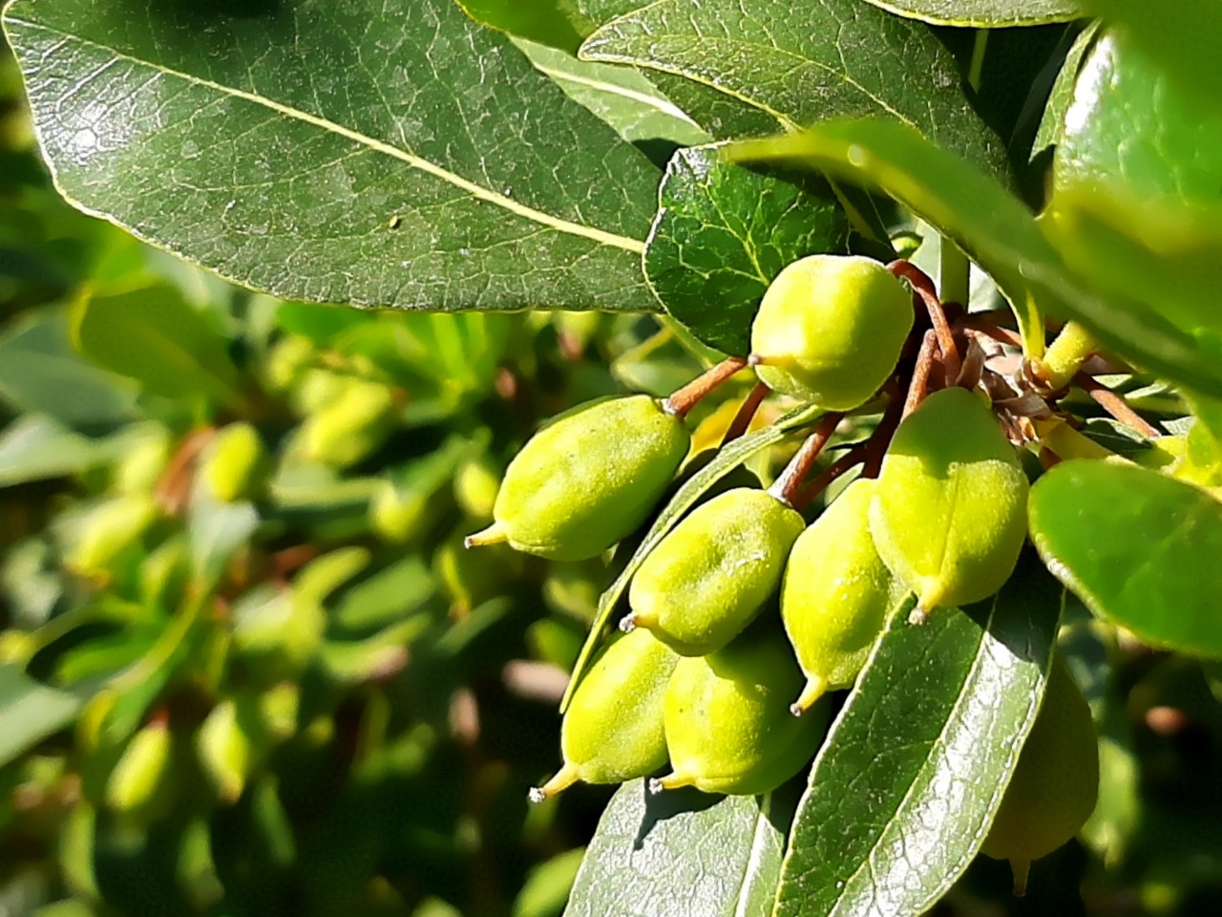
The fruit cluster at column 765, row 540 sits 6 inches from the camera.
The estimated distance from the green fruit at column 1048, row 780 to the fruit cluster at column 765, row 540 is 1 inch.
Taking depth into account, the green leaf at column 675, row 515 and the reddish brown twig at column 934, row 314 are 1 inch apart.
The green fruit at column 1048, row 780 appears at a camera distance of 6 inches.
